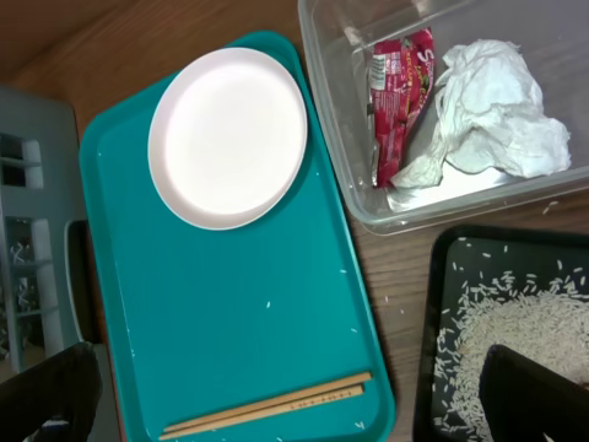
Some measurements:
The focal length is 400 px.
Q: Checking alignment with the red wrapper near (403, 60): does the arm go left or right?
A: Right!
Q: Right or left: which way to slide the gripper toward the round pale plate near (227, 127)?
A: Left!
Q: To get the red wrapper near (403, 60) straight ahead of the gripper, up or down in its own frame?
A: It's up in the gripper's frame.
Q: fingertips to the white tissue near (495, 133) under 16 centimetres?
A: Nope.
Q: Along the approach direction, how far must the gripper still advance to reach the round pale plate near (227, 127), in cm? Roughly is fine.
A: Close to 35 centimetres.
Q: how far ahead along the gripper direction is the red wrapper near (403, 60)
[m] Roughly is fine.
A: Around 0.29 metres to go.
